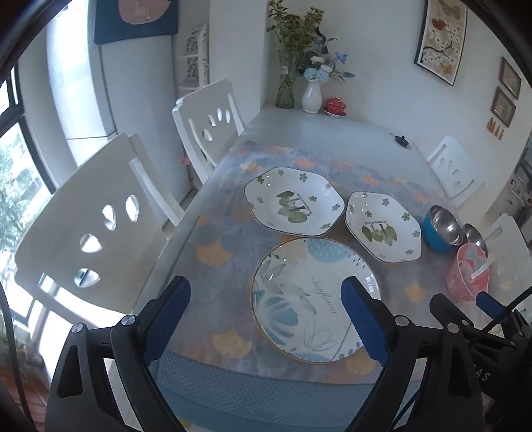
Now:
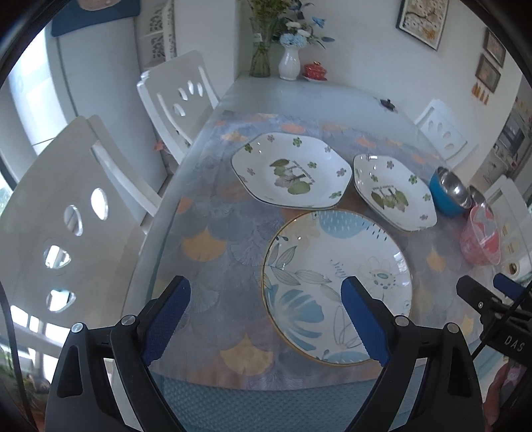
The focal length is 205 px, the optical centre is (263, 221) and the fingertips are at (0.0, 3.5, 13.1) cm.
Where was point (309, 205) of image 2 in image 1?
[301, 232]
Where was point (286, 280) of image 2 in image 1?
[272, 288]
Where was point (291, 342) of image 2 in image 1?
[268, 337]
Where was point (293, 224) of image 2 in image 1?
[284, 246]
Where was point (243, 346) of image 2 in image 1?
[230, 334]
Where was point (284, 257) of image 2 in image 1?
[274, 271]
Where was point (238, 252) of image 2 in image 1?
[239, 262]
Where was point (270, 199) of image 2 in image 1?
[271, 224]
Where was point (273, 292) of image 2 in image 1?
[260, 296]
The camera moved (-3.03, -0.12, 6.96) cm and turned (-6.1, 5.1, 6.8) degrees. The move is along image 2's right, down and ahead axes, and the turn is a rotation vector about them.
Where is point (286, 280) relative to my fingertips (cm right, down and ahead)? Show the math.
In image 1: (272, 288)
Lens distortion: small
Without the rotation = (272, 288) rotated by (6.1, -5.1, -6.8) degrees = (260, 264)
Shift in x = 260 − 286 = -26 px
Pixels from centre = 260 − 263 = -3 px
Depth = (focal length × move right − pixels from centre × move ahead) ÷ shift = (205 × (-3.03) − (-3) × 6.96) ÷ (-26) = (-621.15 − (-20.88)) ÷ (-26) = -600.27 ÷ (-26) = 23.1 cm
Right of the camera ≈ 2.6 cm
Down from the camera ≈ 6.8 cm
Offset = (right, down, depth) − fingertips = (2.6, 6.8, 23.1) − (0.0, 3.5, 13.1) = (2.6, 3.3, 10.0) cm
Between the fingers? no
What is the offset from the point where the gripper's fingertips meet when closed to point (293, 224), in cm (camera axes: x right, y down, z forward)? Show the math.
In image 1: (284, 246)
Lens distortion: small
Without the rotation = (284, 246) rotated by (6.1, -5.1, -6.8) degrees = (267, 222)
Shift in x = 267 − 293 = -26 px
Pixels from centre = 267 − 263 = 4 px
Depth = (focal length × move right − pixels from centre × move ahead) ÷ shift = (205 × (-3.03) − 4 × 6.96) ÷ (-26) = (-621.15 − 27.84) ÷ (-26) = -648.99 ÷ (-26) = 25.0 cm
Right of the camera = (x − centre x) × depth ÷ focal length = (293 − 263) × 25.0 ÷ 205 = 3.7 cm
Down from the camera = (y − centre y) × depth ÷ focal length = (224 − 221) × 25.0 ÷ 205 = 0.4 cm
Offset = (right, down, depth) − fingertips = (3.7, 0.4, 25.0) − (0.0, 3.5, 13.1) = (3.7, -3.1, 11.9) cm
Between the fingers? no
